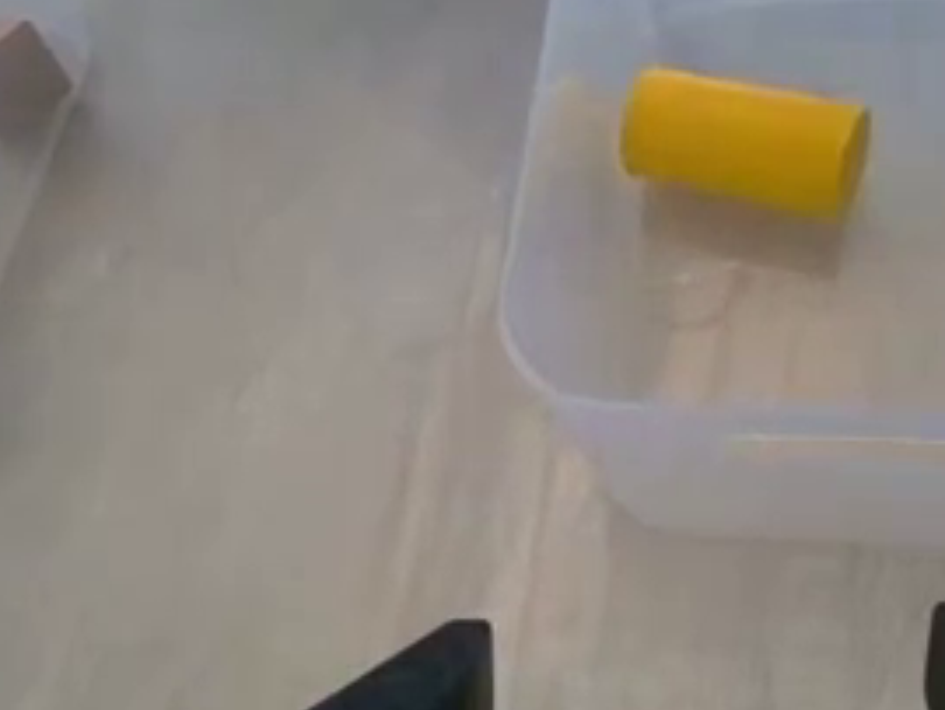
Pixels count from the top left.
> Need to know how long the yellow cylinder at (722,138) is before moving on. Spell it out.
Six centimetres.
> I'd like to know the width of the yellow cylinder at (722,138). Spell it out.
Three centimetres.
